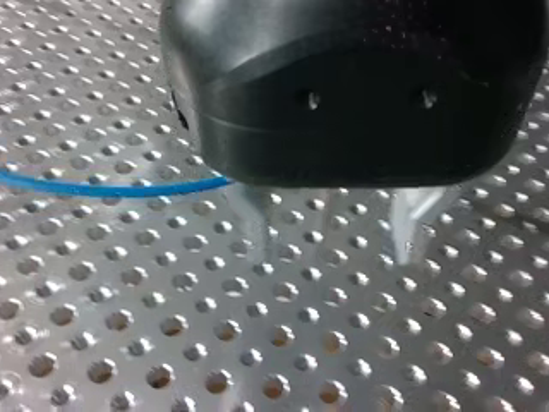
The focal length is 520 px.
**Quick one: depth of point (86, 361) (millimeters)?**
About 182 mm

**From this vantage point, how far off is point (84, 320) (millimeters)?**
About 192 mm

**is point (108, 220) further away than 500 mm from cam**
No

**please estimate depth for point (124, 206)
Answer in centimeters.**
About 23.0 cm

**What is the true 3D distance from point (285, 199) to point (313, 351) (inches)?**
About 3.0 in

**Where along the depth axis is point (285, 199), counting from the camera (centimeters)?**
About 23.9 cm

